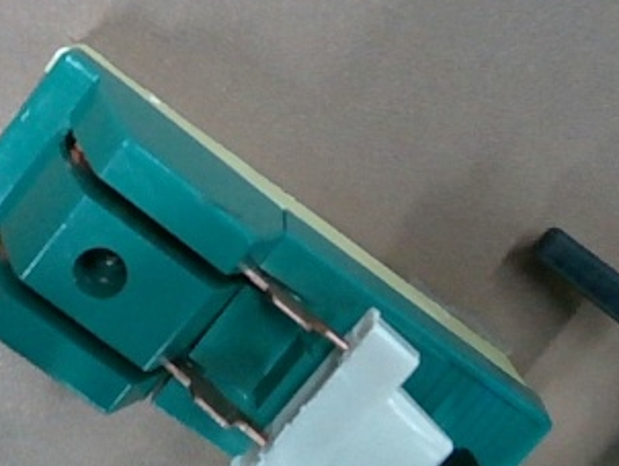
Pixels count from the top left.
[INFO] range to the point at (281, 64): 16.3 cm
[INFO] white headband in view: No
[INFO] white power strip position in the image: Not found
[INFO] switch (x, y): (201, 294)
